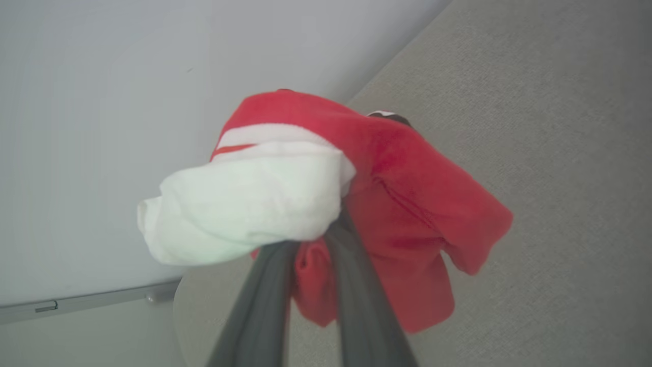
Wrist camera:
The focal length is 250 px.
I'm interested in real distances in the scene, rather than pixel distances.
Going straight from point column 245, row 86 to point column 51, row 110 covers 24.7 centimetres.
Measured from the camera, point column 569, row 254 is 25.4 centimetres away.
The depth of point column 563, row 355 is 23.7 centimetres.
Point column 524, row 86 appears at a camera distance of 31.6 centimetres.
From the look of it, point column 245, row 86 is 41.3 centimetres from the camera.
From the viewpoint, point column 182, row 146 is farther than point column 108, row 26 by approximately 15.9 centimetres.
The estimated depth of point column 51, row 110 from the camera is 27.8 centimetres.
